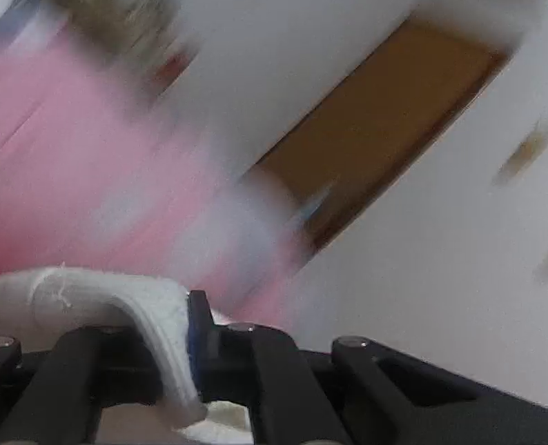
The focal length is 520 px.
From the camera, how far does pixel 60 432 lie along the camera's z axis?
0.209ft

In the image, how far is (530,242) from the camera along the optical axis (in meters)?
1.783

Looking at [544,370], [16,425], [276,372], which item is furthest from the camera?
[544,370]

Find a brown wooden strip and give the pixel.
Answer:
[374,119]

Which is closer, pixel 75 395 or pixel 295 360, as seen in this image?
pixel 75 395

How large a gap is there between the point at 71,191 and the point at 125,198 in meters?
0.085

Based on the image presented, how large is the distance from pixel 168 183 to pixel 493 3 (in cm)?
266.5

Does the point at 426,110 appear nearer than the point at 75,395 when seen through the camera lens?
No

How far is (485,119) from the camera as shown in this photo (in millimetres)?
2213

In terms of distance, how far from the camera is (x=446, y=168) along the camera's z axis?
2.218 meters

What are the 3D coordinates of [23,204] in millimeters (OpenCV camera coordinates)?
(-251, -16, 475)

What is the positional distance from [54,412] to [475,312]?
6.279 feet

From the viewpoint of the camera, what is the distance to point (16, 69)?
45.7 centimetres

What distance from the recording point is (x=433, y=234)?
6.829ft

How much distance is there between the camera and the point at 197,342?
0.357 feet

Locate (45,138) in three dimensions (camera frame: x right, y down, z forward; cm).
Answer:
(-23.6, -8.7, 49.2)

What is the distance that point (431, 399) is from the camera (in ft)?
0.281

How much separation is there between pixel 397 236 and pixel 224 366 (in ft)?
7.076
